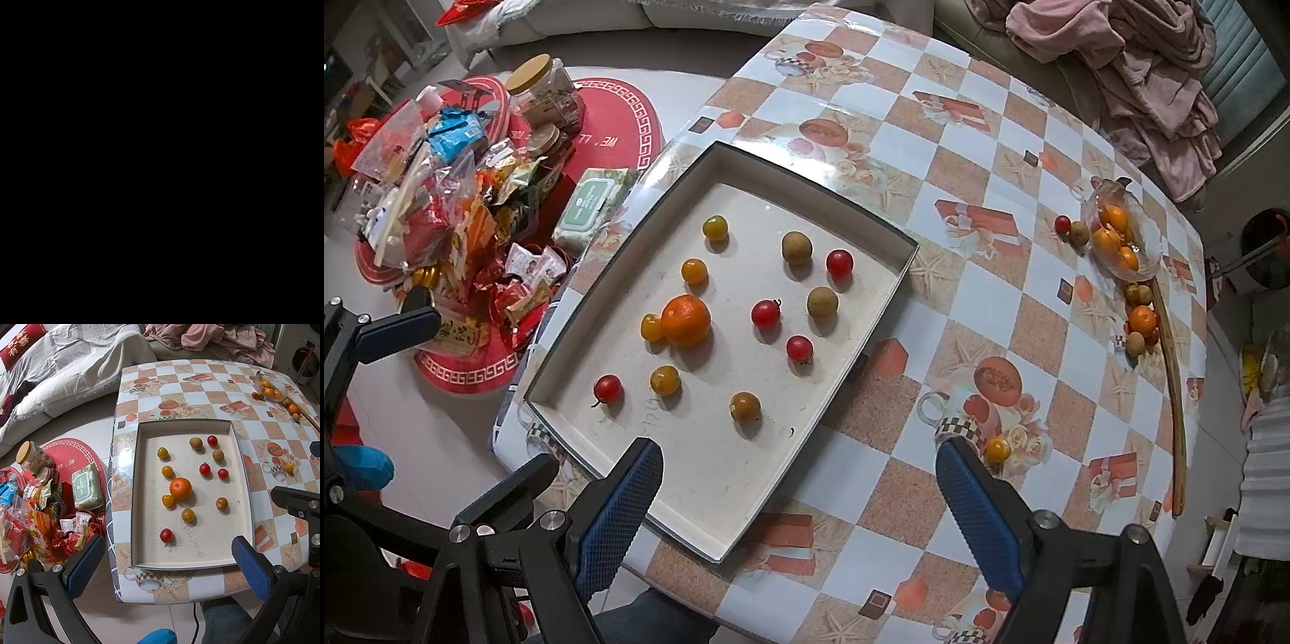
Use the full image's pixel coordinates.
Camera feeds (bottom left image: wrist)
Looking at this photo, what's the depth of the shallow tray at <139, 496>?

291mm

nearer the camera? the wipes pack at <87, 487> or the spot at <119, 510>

the spot at <119, 510>

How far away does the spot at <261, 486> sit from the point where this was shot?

269mm

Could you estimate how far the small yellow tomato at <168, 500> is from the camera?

263mm

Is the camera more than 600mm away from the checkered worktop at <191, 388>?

no

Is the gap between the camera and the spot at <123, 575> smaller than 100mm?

no

